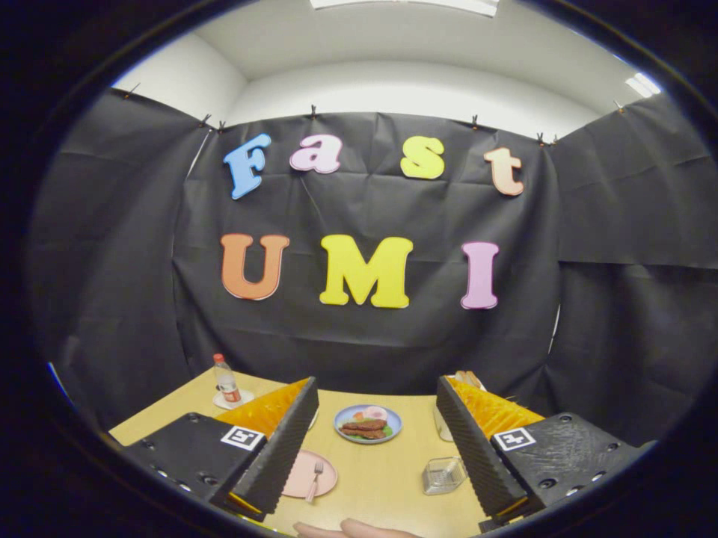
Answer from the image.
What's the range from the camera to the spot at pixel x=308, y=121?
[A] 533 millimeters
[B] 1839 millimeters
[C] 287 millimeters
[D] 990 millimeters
D
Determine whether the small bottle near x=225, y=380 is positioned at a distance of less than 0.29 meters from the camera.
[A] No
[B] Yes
A
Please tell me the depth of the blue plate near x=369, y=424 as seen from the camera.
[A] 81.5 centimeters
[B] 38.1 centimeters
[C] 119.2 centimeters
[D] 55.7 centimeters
D
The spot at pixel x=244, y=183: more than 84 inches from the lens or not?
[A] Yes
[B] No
B
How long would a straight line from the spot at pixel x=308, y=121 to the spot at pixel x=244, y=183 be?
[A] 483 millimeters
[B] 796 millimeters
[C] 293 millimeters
A
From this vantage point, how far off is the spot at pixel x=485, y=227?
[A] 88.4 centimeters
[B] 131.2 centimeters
A
